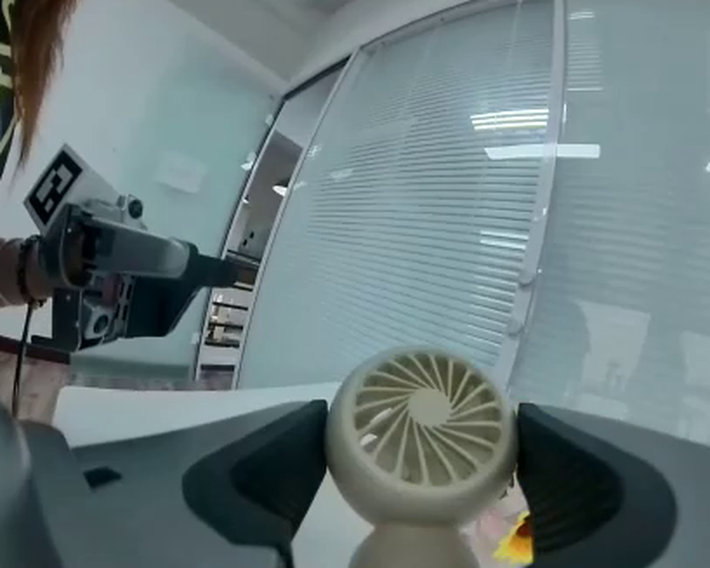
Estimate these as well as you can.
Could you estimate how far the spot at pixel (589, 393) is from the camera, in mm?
316 mm
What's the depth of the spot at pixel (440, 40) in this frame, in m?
0.815 m
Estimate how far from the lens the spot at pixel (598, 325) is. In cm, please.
32.8 cm
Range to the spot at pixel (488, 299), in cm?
49.4 cm
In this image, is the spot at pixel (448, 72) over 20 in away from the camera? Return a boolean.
true
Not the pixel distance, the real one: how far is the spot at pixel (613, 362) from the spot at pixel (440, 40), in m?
1.282 m
